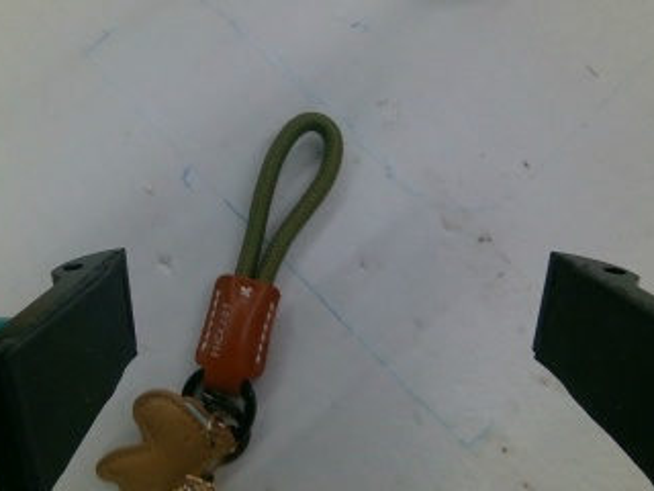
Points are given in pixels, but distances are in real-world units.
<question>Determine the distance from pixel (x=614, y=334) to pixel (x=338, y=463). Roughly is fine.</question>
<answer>4 inches</answer>
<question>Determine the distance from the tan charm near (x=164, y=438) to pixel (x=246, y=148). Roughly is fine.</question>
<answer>4 inches</answer>
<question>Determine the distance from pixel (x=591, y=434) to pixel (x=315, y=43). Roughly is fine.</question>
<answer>7 inches</answer>
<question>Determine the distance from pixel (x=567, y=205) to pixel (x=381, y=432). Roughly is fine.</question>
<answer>4 inches</answer>
